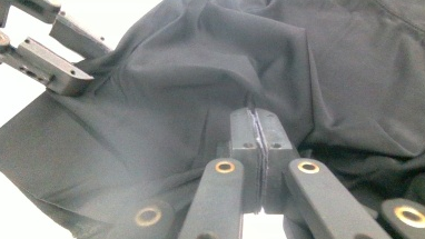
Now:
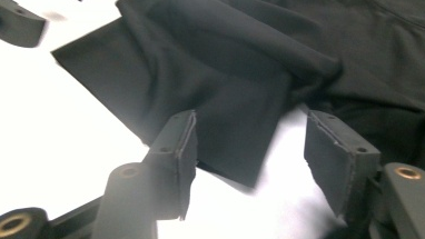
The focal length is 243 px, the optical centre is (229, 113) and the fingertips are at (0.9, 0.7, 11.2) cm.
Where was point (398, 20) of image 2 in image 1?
[408, 28]
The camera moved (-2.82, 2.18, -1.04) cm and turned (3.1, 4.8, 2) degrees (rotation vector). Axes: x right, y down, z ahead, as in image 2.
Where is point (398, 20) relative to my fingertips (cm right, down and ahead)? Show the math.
Match in image 1: (408, 28)
Lens distortion: small
Without the rotation = (408, 28) rotated by (-3.1, -4.8, -2) degrees = (373, 41)
Disparity in x = 373 − 398 = -25 px
Pixels from centre = 373 − 229 = 144 px
Depth = (focal length × move right − pixels from centre × move ahead) ÷ disparity = (243 × (-2.82) − 144 × (-1.04)) ÷ (-25) = (-685.26 − (-149.76)) ÷ (-25) = -535.5 ÷ (-25) = 21.4 cm
Right of the camera ≈ 15.1 cm
Down from the camera ≈ -8.3 cm
From the fingertips = (right, down, depth) − fingertips = (15.1, -8.3, 21.4) − (0.9, 0.7, 11.2) = (14.2, -9.0, 10.2) cm
Between the fingers? no
